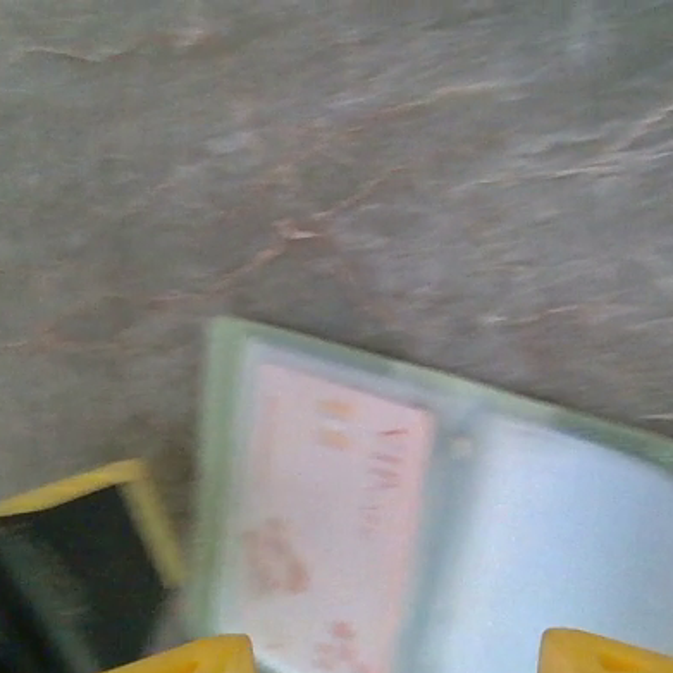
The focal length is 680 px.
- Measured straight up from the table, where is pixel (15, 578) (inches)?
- 2.8 in
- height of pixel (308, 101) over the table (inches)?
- 0.0 in
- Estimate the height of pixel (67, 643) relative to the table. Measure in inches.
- 2.5 in
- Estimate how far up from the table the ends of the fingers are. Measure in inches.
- 2.8 in
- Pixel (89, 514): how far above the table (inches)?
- 2.0 in
